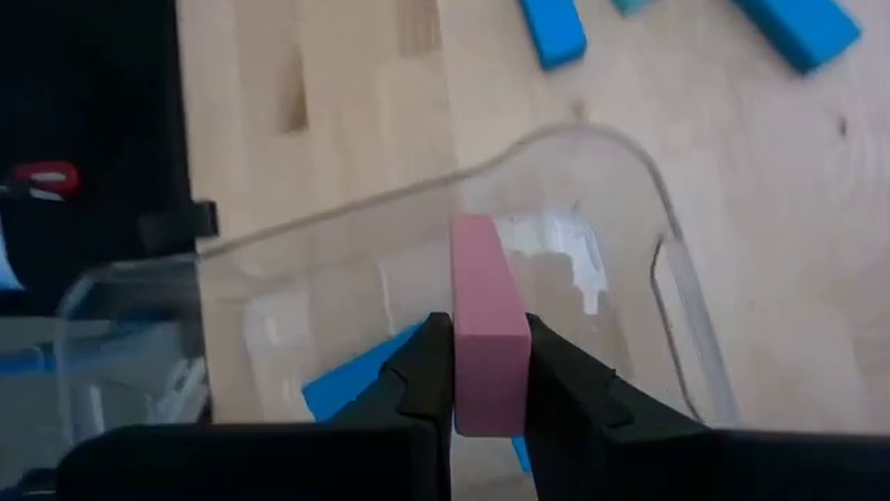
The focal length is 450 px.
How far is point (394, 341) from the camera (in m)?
0.261
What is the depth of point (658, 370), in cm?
24.1
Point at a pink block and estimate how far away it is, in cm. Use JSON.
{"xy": [492, 336], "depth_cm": 8.9}
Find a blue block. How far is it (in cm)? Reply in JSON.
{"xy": [808, 27], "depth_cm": 22.0}
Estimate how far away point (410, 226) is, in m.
0.275
